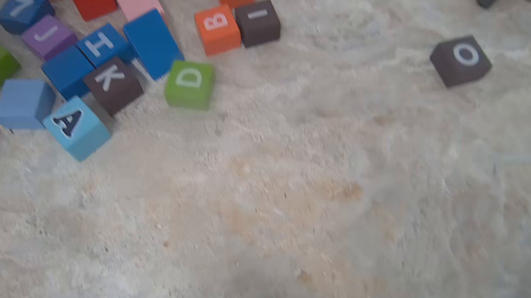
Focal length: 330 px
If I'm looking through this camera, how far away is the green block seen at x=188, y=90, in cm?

24 cm

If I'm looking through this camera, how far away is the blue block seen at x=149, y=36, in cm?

25 cm

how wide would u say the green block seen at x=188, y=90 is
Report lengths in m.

0.03 m

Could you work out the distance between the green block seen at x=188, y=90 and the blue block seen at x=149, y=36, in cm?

5 cm

